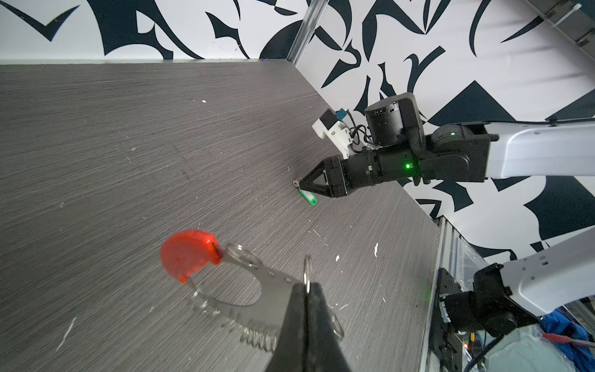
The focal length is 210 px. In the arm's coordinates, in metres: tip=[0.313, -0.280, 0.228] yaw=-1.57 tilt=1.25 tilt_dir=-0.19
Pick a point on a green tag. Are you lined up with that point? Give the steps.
Green tag: pixel (306, 194)
Spot straight below the gripper: (212, 344)
Offset right in the picture ~ 0.119 m
Offset up in the picture ~ 0.235 m
Picture right, in the arm's axes = (cos(yaw), sin(yaw)) = (cos(-1.57), sin(-1.57)) = (0.001, -1.000)
Picture up, in the arm's axes = (-sin(yaw), cos(yaw)) = (1.000, 0.001)
Move = offset right * picture right + offset up * picture up = 0.119 * (0.001, -1.000) + 0.235 * (1.000, 0.001) = (0.235, -0.119) m
New position = tip + move = (0.313, -0.280) + (0.235, -0.119) = (0.548, -0.399) m
Length of the move = sqrt(0.235**2 + (-0.119)**2) = 0.263 m
Lined up (within 0.02 m)? 0.263 >= 0.02, so no
